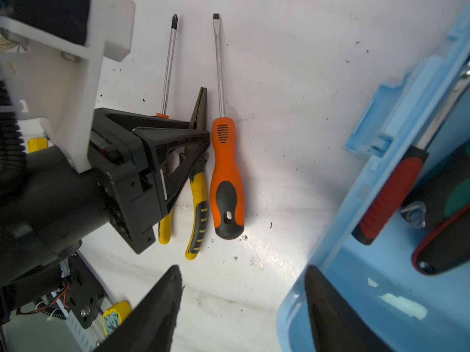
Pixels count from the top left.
Based on this photo, does the end effector appear left of the screwdriver @ x=226, y=187?
Answer:
Nope
Judging by the camera view, is the blue tool box @ x=463, y=309 within 7 centimeters of the gripper's fingertips, straight-line?
Answer:
Nope
Tell me whether the screwdriver @ x=226, y=187 needs to go down or up in the image to reach the blue tool box @ x=463, y=309.
Answer:
Down
